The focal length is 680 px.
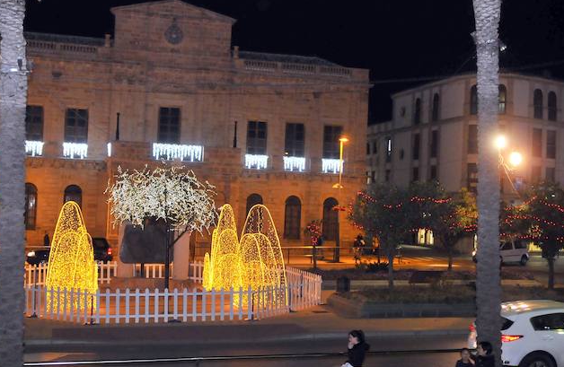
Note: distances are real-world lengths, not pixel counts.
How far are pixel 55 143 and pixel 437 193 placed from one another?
25.9 metres

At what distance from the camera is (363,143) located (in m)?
48.2

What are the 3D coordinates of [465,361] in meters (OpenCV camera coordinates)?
(2.65, 2.57, 9.92)

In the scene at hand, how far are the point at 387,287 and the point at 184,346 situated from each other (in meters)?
9.58

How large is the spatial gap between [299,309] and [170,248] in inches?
186

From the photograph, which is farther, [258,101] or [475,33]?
[258,101]

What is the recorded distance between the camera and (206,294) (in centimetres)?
1932

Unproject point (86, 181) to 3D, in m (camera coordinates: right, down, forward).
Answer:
(-12.53, -0.11, 43.25)

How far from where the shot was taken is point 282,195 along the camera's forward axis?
4665 centimetres

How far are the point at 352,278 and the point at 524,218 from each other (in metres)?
7.64

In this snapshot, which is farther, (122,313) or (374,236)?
(374,236)

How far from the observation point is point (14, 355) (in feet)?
28.1

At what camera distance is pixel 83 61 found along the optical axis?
4346 centimetres

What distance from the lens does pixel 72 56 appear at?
43.3 metres

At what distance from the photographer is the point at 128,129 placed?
44.4 m

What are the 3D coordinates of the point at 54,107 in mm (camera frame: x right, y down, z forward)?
(-14698, -4927, 43445)

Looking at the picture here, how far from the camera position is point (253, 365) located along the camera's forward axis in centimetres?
1475

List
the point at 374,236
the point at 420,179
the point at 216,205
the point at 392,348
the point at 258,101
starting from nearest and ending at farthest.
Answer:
the point at 392,348 < the point at 374,236 < the point at 216,205 < the point at 258,101 < the point at 420,179

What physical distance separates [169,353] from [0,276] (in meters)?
8.24

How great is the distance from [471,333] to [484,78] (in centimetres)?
565

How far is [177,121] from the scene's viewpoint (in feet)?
150

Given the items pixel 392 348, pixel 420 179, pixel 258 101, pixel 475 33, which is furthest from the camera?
pixel 420 179
